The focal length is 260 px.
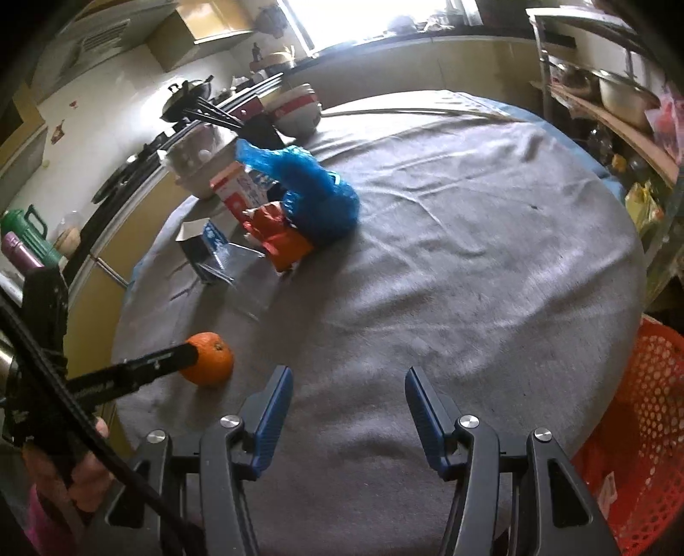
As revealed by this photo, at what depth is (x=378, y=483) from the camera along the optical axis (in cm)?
12.6

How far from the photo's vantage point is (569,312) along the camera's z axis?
5.07 inches

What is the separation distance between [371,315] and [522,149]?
11.37 inches

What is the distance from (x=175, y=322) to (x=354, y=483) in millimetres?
282

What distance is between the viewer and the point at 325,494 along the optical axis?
0.430 ft

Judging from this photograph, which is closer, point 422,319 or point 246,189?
point 422,319

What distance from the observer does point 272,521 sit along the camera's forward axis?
12.7cm

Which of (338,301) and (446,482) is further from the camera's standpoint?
(338,301)

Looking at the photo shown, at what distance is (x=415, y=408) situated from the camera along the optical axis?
95mm

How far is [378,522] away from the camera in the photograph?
0.112 m

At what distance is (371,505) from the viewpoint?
11.9 cm

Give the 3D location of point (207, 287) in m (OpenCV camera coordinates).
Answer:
(-0.171, -0.017, 0.294)

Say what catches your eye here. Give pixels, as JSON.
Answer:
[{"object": "red mesh basket", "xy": [632, 427]}]

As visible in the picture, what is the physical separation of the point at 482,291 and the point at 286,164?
0.574 feet

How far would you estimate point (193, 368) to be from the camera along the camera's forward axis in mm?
186

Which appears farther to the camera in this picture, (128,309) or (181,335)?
(128,309)

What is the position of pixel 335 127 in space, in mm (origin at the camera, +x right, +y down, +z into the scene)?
(-23, -364, 464)

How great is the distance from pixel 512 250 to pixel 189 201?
0.702 m
